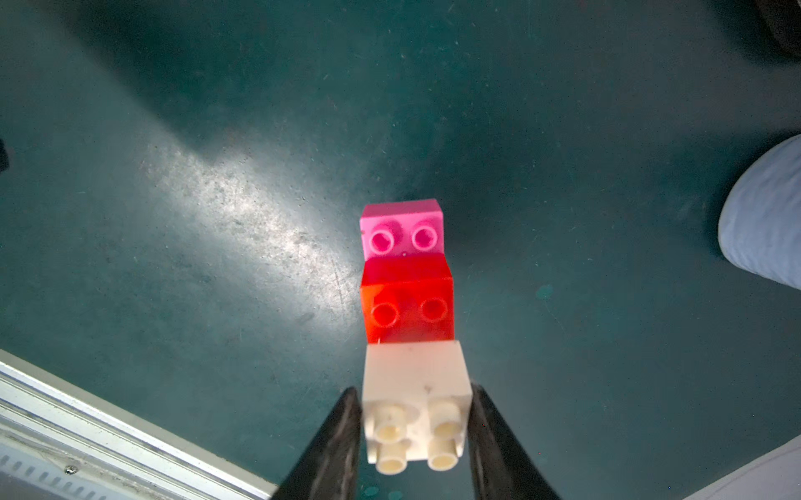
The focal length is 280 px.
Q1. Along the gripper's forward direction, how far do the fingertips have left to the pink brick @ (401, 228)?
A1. 4.0cm

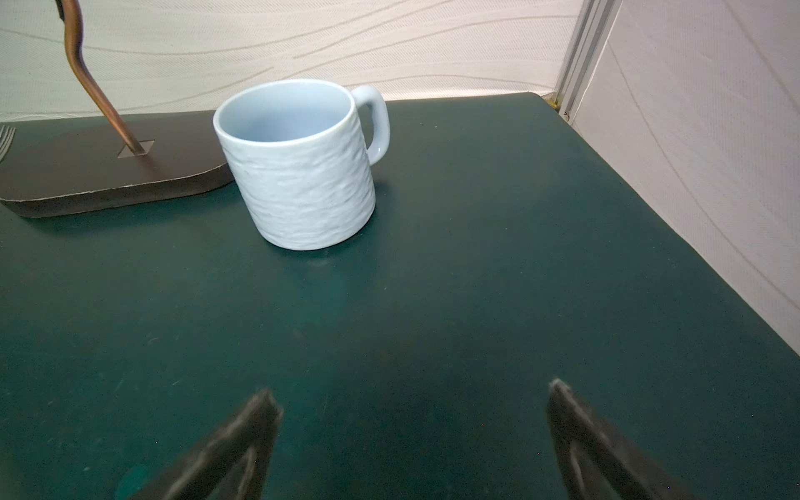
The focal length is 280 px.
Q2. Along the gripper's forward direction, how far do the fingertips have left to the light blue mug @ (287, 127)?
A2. 18.1cm

